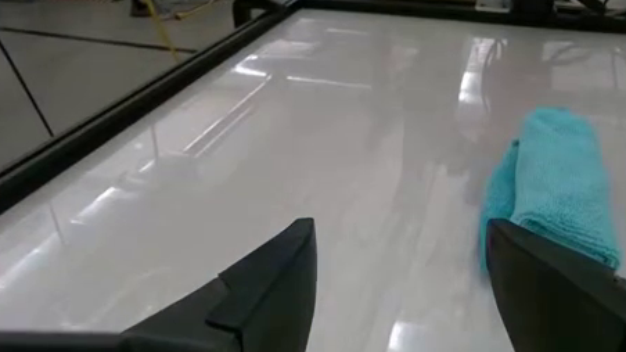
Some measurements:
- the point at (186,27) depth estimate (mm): 3296
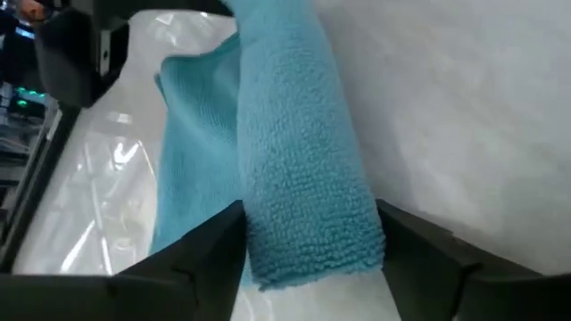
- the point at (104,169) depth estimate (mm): 330
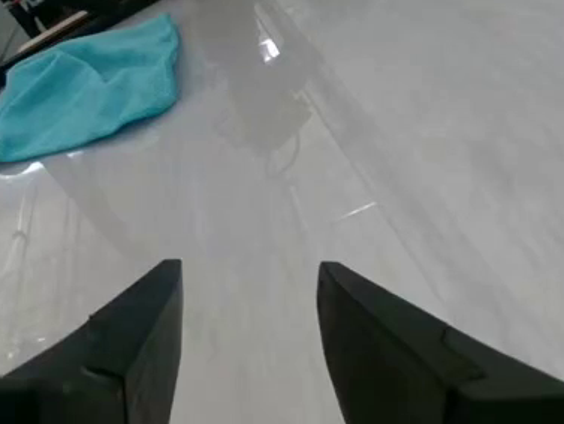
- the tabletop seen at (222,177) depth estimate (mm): 356
